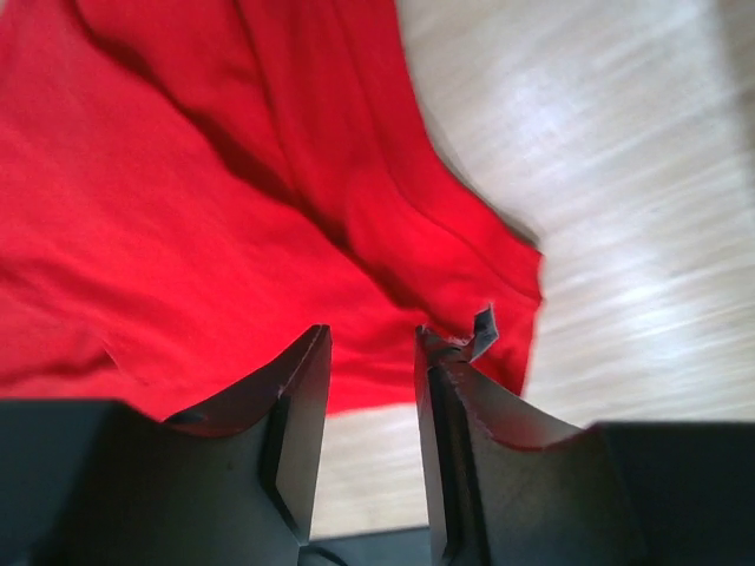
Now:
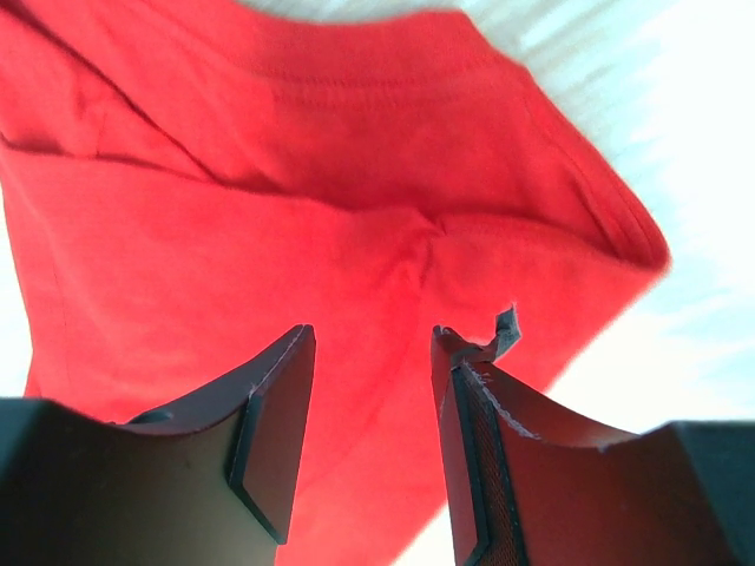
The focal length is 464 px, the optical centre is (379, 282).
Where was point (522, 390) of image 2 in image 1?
on the gripper
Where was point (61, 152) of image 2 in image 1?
out of view
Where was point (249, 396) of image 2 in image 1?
on the gripper
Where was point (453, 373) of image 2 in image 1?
on the gripper
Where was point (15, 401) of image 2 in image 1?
on the gripper
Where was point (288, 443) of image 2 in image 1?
on the gripper
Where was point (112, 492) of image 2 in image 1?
on the gripper
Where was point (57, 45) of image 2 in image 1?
out of view
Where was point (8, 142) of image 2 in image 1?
out of view
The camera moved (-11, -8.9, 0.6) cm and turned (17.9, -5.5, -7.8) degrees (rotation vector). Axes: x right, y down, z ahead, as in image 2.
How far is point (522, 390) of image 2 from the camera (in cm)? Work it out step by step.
In image 1: it moves with the camera, so can't triangulate
Estimated depth ≈ 9.5 cm
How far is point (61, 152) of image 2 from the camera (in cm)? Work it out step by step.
In image 1: out of view, so can't triangulate
Estimated depth ≈ 19.9 cm
